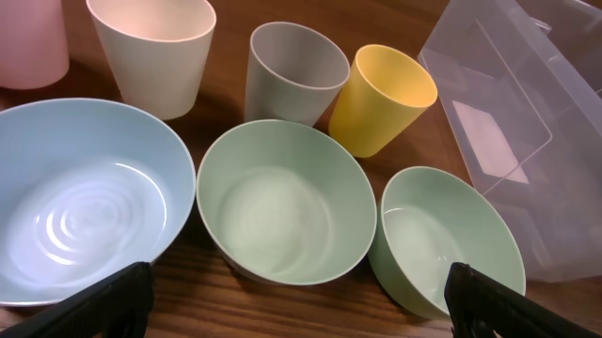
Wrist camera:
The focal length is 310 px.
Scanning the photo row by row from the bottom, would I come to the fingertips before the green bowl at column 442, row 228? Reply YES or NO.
YES

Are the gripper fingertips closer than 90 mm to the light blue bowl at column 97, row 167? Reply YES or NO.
NO

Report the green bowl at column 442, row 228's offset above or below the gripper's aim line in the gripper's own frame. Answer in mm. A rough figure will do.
down by 93

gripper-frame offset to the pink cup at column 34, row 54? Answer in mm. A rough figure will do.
left by 186 / up by 51 / forward by 153

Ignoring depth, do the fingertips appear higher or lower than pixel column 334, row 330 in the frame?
higher

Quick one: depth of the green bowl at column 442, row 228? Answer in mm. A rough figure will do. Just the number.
270

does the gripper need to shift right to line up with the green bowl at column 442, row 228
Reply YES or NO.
YES

